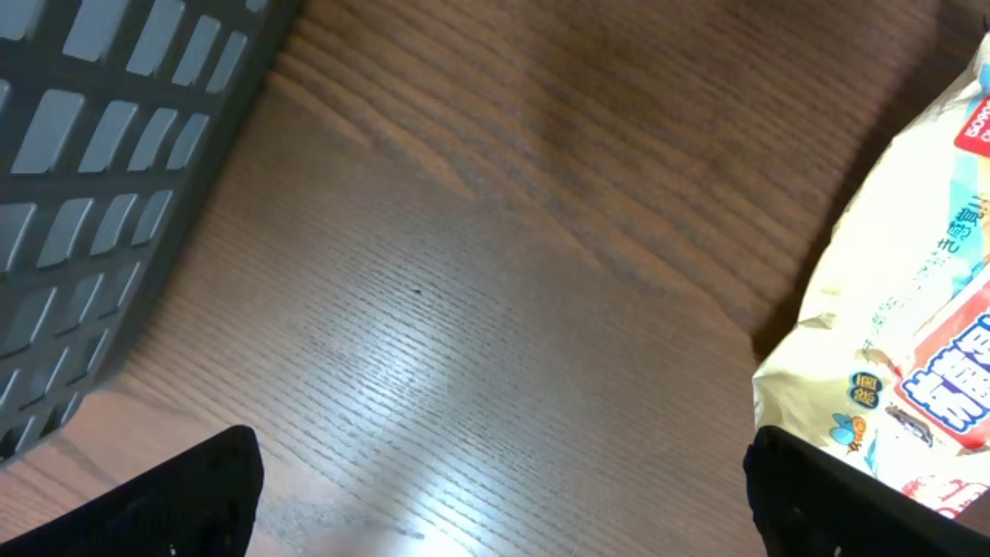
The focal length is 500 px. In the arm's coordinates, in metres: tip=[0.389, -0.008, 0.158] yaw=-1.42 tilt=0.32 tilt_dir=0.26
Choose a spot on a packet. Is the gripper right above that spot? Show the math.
Packet: at (871, 384)
Where the gripper would land: (508, 301)
Error right in the image ≈ 0.165 m
Error up in the image ≈ -0.029 m
Image right, in the arm's axes = (cos(yaw), sin(yaw)) = (cos(-1.42), sin(-1.42)) = (0.150, -0.989)
Image up, in the arm's axes = (-sin(yaw), cos(yaw)) = (0.989, 0.150)
Move = error right · image right + error up · image up = 0.165 · (0.150, -0.989) + (-0.029) · (0.989, 0.150) = (-0.004, -0.168) m
New position = tip + move = (0.389, -0.008) + (-0.004, -0.168) = (0.385, -0.176) m
Length of the move = √((-0.004)² + (-0.168)²) = 0.168 m
Lined up (within 0.02 m)? 0.168 ≥ 0.02, so no
